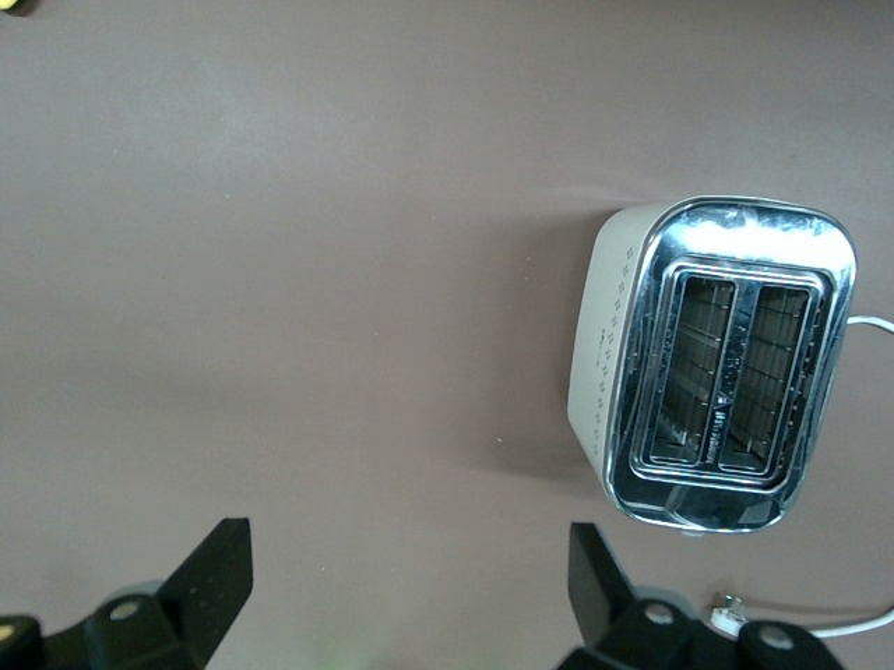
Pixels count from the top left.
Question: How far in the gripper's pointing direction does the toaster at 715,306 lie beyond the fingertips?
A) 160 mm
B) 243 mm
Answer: B) 243 mm

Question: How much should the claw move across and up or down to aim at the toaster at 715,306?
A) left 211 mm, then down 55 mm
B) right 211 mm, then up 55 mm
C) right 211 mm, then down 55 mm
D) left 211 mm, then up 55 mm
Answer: B) right 211 mm, then up 55 mm

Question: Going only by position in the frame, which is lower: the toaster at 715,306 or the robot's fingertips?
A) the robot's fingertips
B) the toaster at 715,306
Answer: A) the robot's fingertips

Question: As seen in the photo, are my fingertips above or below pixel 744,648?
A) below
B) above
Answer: B) above

